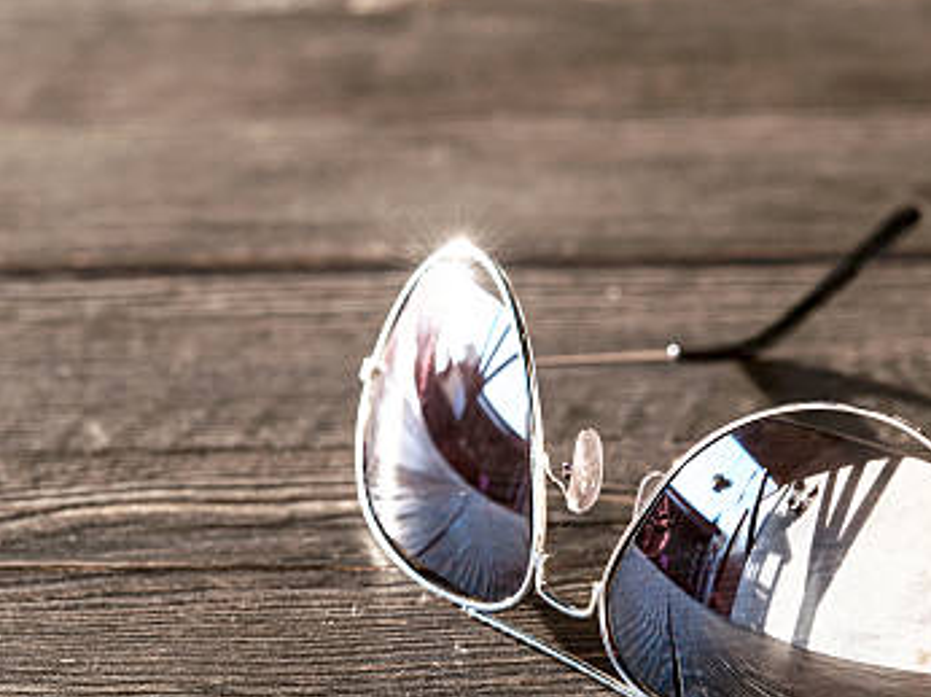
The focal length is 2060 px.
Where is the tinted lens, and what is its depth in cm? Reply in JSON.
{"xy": [803, 585], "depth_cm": 29.7}
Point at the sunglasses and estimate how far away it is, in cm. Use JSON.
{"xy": [711, 539], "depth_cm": 30.3}
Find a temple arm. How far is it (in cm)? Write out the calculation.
Pixel: (781, 321)
Edge pixels: (547, 367), (918, 222)
Span in the image = √((918 - 547)² + (367 - 222)²) = 398 px
True span ≈ 7.6 cm
Depth = focal length · true span / span in the image = 2060 · 7.6 / 398 = 39.3 cm
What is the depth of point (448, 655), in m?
0.307
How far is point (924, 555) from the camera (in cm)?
28.9
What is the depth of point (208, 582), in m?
0.322
